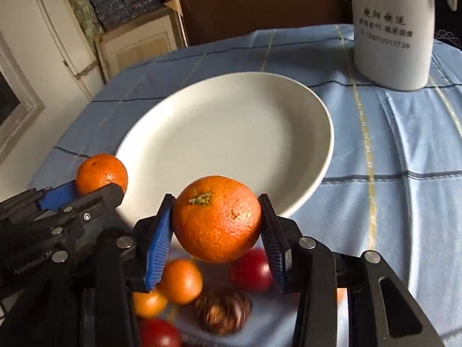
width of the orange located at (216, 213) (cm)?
4.3 cm

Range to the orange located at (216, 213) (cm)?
9.8 cm

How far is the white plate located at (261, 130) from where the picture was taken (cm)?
27.3 cm

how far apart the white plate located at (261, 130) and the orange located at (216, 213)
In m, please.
0.189 m

